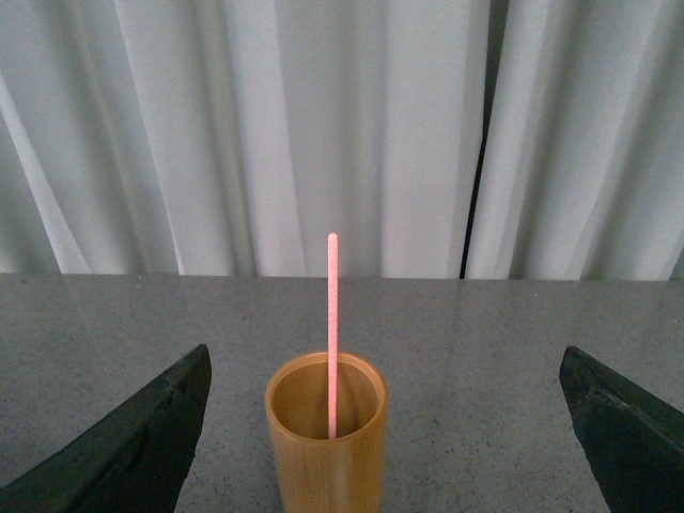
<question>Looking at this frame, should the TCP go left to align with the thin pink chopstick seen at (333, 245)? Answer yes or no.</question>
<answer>yes</answer>
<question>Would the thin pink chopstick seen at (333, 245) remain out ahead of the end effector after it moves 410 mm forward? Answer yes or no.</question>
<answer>no</answer>
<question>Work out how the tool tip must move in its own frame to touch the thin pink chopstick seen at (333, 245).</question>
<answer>15 mm to the left; 68 mm down; 185 mm forward</answer>
